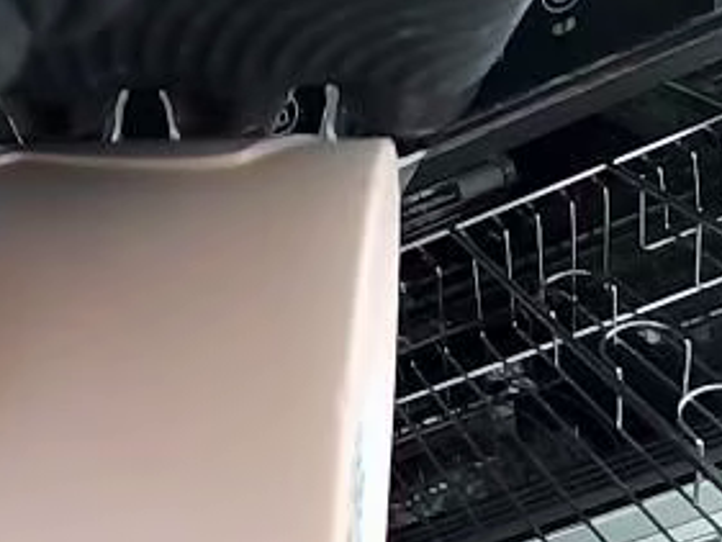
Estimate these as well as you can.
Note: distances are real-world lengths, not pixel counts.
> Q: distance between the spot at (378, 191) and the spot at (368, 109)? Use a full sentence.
distance from the spot at (378, 191) to the spot at (368, 109) is roughly 2.2 centimetres
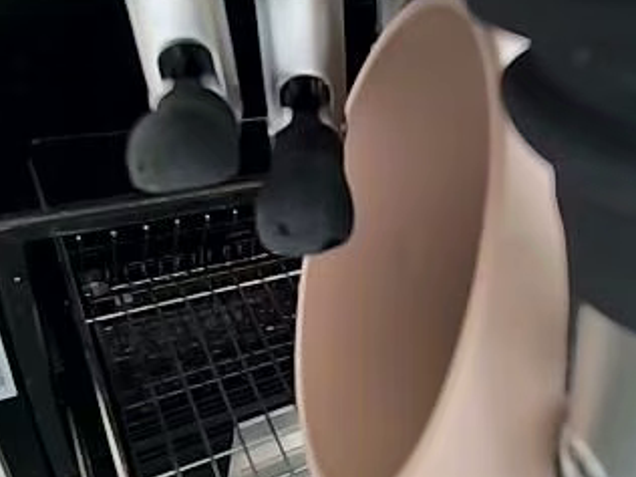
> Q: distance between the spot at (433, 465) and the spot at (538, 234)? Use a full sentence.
distance from the spot at (433, 465) to the spot at (538, 234) is roughly 3.7 centimetres
